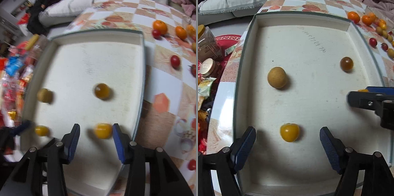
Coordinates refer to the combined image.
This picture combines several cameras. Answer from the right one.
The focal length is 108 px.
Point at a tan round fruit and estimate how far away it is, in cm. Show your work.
Location: (277, 77)
Edges: (268, 83), (286, 73)
Apparent size = √((286 - 268)² + (83 - 73)²) = 21 px
True size ≈ 2.4 cm
Distance = focal length × true size / apparent size = 108 × 2.4 / 21 = 12.3 cm
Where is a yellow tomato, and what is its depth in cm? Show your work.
Location: (289, 132)
Edges: (280, 132), (300, 132)
Apparent size = 300 - 280 = 20 px
True size ≈ 2.2 cm
Distance = focal length × true size / apparent size = 108 × 2.2 / 20 = 11.9 cm
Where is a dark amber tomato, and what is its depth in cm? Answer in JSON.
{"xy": [346, 64], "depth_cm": 13.7}
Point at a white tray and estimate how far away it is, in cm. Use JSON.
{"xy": [321, 37], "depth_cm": 17.3}
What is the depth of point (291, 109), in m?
0.14
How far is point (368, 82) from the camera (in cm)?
14.5
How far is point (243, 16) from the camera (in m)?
0.99
